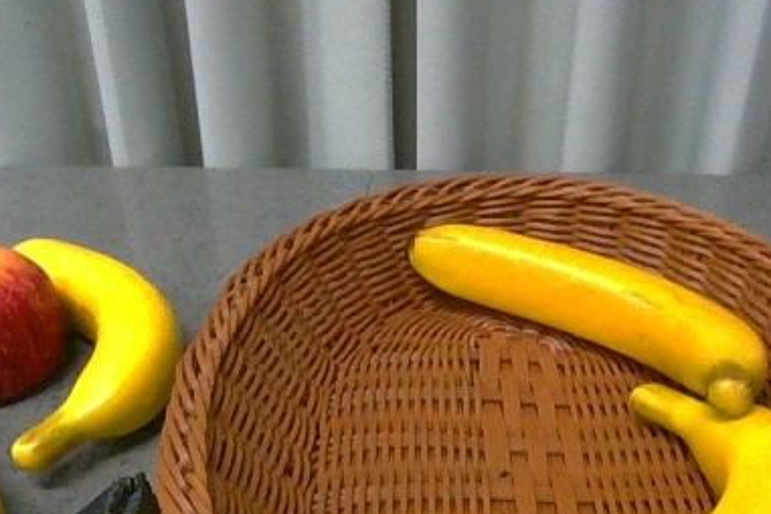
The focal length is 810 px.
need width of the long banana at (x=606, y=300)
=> My estimate is 39 mm.
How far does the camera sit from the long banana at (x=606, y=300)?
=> That's 365 mm.
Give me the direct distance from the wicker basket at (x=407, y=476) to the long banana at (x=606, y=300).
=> Around 123 mm, point to point.
